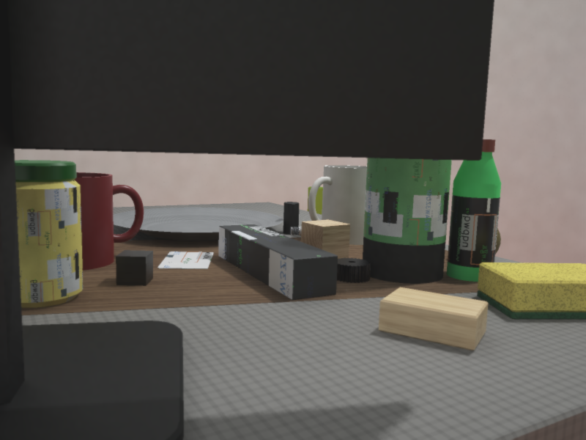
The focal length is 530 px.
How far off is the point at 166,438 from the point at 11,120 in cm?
16.8

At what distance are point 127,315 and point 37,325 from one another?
0.072 metres

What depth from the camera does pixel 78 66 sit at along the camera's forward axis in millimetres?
264

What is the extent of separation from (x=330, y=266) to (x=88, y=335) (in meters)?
0.220

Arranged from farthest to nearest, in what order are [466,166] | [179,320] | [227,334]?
[466,166] > [179,320] > [227,334]

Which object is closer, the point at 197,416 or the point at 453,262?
the point at 197,416

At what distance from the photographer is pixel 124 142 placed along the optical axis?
274 mm

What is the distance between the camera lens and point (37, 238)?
1.365ft

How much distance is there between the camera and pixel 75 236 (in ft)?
1.447

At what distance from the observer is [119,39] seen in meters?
0.266

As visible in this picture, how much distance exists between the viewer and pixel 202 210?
0.928 m

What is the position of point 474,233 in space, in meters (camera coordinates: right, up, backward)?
(0.189, -0.014, -0.549)

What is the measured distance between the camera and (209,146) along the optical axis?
28.3cm

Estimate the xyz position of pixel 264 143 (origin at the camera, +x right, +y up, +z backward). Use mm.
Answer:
(-15, 42, -289)

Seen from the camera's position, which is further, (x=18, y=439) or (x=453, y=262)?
(x=453, y=262)

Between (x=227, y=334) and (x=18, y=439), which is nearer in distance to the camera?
(x=18, y=439)

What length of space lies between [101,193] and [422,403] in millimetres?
406

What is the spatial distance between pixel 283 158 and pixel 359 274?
244.8 centimetres

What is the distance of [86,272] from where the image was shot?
54.5 centimetres

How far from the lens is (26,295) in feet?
1.377

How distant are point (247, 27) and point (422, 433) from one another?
0.225m

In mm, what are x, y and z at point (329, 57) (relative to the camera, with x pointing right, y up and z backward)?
(20, 89, -290)

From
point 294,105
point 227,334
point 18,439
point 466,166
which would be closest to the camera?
point 18,439
